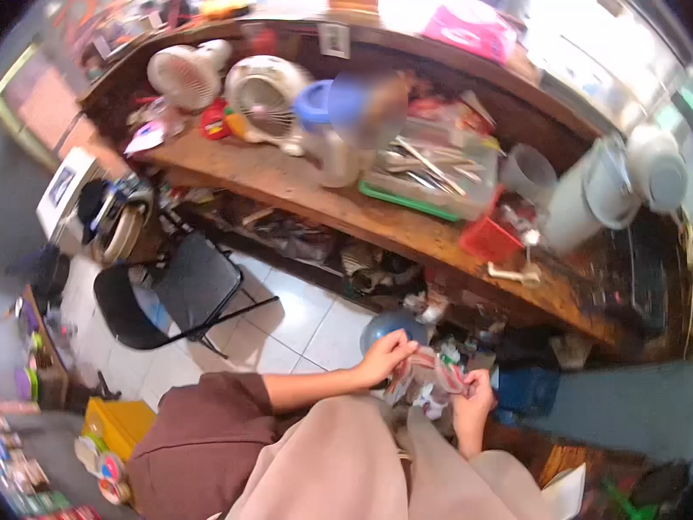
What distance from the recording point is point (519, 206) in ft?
1.482

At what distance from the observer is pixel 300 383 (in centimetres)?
36.6

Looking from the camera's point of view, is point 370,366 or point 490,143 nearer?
point 370,366

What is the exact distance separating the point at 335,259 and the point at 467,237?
0.502m

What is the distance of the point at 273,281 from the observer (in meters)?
1.495

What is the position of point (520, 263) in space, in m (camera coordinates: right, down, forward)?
(0.434, 0.006, 0.562)

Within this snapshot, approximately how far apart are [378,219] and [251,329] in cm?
117.5

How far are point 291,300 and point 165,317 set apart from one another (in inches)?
32.41

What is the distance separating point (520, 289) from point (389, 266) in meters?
0.450

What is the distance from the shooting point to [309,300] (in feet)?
4.773

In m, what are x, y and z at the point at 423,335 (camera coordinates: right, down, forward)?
(0.344, 0.331, 1.115)

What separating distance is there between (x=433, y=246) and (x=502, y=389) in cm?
123.0

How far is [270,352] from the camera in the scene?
1405 mm

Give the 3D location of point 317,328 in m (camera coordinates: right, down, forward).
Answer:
(-0.161, 0.376, 1.430)

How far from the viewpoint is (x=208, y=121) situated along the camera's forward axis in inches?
25.85

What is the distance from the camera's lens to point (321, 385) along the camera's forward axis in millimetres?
371

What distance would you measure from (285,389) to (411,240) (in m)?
0.392

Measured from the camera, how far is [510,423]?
1.084 m

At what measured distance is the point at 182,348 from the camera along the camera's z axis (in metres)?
1.416
